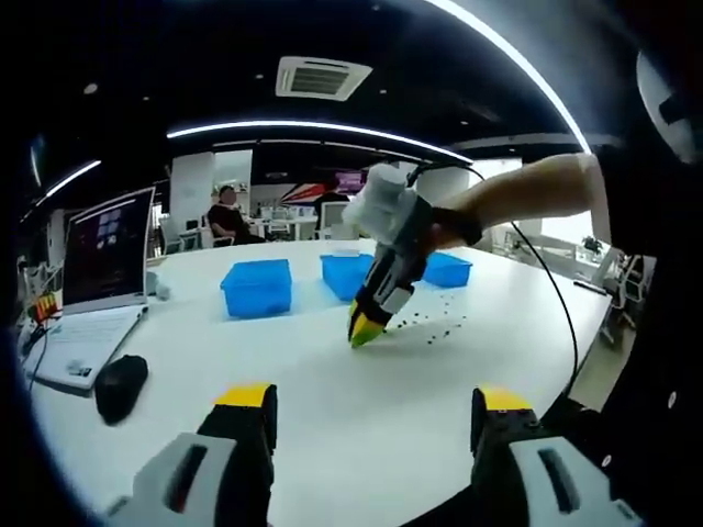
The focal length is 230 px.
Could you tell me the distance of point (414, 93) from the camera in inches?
86.05

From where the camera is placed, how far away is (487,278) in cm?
62.1

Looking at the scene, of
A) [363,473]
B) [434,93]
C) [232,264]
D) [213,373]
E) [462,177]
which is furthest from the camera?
[462,177]

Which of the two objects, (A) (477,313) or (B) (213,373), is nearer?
(B) (213,373)

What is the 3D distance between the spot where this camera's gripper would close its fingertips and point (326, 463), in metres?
0.080

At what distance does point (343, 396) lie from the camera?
0.643 ft

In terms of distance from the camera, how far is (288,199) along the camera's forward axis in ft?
15.317

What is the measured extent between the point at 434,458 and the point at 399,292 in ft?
0.523

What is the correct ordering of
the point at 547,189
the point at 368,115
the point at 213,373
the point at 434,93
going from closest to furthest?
the point at 547,189 → the point at 213,373 → the point at 434,93 → the point at 368,115

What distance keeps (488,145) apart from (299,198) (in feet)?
13.613

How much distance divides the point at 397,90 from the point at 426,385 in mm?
3244

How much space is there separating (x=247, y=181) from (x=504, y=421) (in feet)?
14.220

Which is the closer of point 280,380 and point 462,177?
point 280,380

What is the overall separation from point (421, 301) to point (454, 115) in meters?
3.705

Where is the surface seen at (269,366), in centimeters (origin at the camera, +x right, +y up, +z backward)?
(-10.8, -8.8, -22.7)

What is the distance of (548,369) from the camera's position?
21.8 centimetres

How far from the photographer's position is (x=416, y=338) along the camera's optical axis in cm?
30.2

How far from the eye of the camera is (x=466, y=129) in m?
3.096

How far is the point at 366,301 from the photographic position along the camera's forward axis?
28.0 centimetres

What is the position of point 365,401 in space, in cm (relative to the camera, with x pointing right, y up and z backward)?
(-0.3, -10.5, -19.2)

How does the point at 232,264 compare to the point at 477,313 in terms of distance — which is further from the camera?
the point at 232,264

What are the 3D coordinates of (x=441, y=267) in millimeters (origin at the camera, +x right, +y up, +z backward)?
(165, 42, -505)

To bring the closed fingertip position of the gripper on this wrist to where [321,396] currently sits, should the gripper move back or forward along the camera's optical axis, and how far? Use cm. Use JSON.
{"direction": "forward", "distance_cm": 7.0}

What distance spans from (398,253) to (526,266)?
0.947 m

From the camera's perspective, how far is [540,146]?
2.796 meters

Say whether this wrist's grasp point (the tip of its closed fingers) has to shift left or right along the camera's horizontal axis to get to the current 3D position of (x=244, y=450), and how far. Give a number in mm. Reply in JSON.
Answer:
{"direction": "left", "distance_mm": 39}

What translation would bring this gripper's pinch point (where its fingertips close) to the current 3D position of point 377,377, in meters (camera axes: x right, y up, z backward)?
(0.012, -0.044, -0.102)
